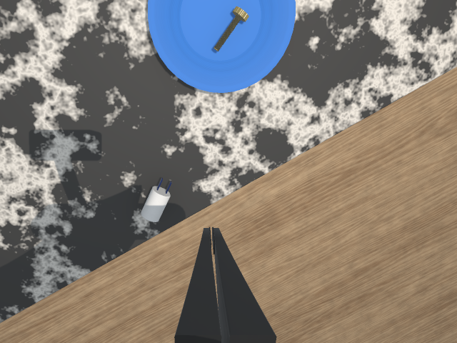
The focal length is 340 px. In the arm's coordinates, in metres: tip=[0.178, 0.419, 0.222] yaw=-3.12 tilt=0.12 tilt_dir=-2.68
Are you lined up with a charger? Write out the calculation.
Charger: pixel (156, 203)
Spot straight below the gripper: (177, 122)
Error right in the picture: about -0.031 m
Error up in the picture: about -0.102 m
Picture right, in the arm's axes = (cos(yaw), sin(yaw)) = (cos(-3.12), sin(-3.12)) = (-1.000, -0.022)
Picture up, in the arm's axes = (-sin(yaw), cos(yaw)) = (0.022, -1.000)
Move = error right * picture right + error up * picture up = -0.031 * (-1.000, -0.022) + (-0.102) * (0.022, -1.000) = (0.029, 0.103) m
Goal = tip + move = (0.178, 0.419) + (0.029, 0.103) = (0.207, 0.522) m
Length of the move = sqrt(0.029^2 + 0.103^2) = 0.107 m
Lined up (within 0.02 m)? 0.107 >= 0.02, so no
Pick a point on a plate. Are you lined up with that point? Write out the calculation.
Plate: pixel (202, 28)
Spot straight below the gripper: (177, 122)
Error right in the picture: about 0.030 m
Error up in the picture: about 0.113 m
Picture right, in the arm's axes = (cos(yaw), sin(yaw)) = (cos(-3.12), sin(-3.12)) = (-1.000, -0.022)
Picture up, in the arm's axes = (-sin(yaw), cos(yaw)) = (0.022, -1.000)
Move = error right * picture right + error up * picture up = 0.030 * (-1.000, -0.022) + 0.113 * (0.022, -1.000) = (-0.028, -0.114) m
Goal = tip + move = (0.178, 0.419) + (-0.028, -0.114) = (0.150, 0.305) m
Length of the move = sqrt((-0.028)^2 + (-0.114)^2) = 0.117 m
Lined up (within 0.02 m)? 0.117 >= 0.02, so no
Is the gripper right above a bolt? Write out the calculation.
Bolt: pixel (232, 26)
Spot straight below the gripper: (177, 122)
Error right in the picture: about 0.065 m
Error up in the picture: about 0.116 m
Picture right, in the arm's axes = (cos(yaw), sin(yaw)) = (cos(-3.12), sin(-3.12)) = (-1.000, -0.022)
Picture up, in the arm's axes = (-sin(yaw), cos(yaw)) = (0.022, -1.000)
Move = error right * picture right + error up * picture up = 0.065 * (-1.000, -0.022) + 0.116 * (0.022, -1.000) = (-0.062, -0.117) m
Goal = tip + move = (0.178, 0.419) + (-0.062, -0.117) = (0.116, 0.302) m
Length of the move = sqrt((-0.062)^2 + (-0.117)^2) = 0.132 m
Lined up (within 0.02 m)? 0.132 >= 0.02, so no
